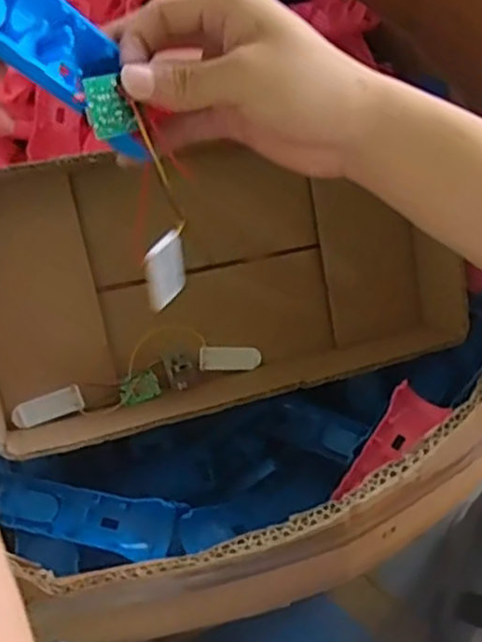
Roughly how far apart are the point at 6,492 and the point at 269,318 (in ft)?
0.90

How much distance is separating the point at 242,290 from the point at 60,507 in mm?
249

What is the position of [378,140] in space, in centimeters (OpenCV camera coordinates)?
(6.4, -8.3, 33.2)

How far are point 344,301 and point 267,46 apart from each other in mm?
384

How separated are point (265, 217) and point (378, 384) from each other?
0.19 meters

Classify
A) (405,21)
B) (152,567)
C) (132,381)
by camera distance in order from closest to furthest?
(152,567) < (132,381) < (405,21)

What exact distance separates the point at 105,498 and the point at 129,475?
0.07 metres

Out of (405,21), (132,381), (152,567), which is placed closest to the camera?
(152,567)

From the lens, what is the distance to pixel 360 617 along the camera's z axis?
102.7 cm

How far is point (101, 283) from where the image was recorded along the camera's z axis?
62.1 cm

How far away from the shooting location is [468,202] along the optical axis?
33.9cm

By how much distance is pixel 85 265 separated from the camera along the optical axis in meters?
0.61

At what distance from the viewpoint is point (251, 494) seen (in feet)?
2.09

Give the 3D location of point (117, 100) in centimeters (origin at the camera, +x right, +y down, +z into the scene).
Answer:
(-5.6, -10.1, 33.6)

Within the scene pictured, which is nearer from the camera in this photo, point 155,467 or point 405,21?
point 155,467

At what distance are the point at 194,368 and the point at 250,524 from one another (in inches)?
5.80

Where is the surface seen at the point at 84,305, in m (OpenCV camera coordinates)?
(-0.134, -0.012, 0.619)

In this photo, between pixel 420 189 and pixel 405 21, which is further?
pixel 405 21

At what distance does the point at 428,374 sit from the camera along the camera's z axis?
681 mm

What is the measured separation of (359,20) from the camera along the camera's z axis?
780 mm

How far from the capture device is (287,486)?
0.65m

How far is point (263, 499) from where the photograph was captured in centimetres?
63.7

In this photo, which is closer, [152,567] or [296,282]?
[152,567]
